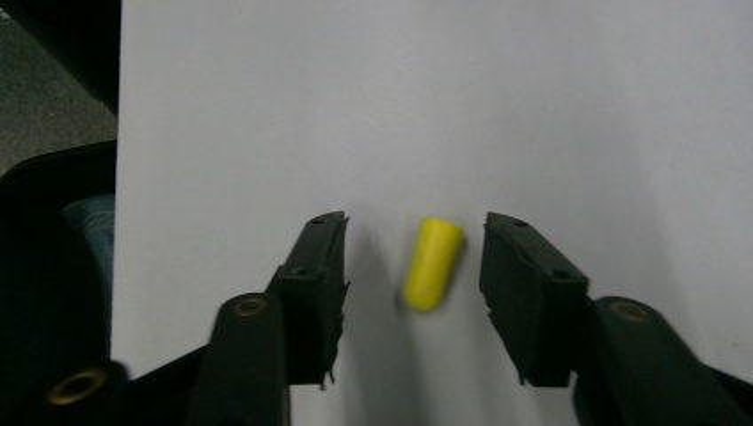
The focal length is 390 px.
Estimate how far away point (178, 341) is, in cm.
11.2
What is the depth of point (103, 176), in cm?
31.2
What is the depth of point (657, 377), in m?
0.050
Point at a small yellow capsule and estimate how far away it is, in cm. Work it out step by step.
Location: (441, 235)
Opposite edges: (415, 307), (445, 220)
Size in pixels = sqrt((445 - 415)^2 + (307 - 220)^2) = 92 px
Physical size: about 2.5 cm
Distance = focal length * physical size / size in pixels = 390 * 2.5 / 92 = 10.6 cm
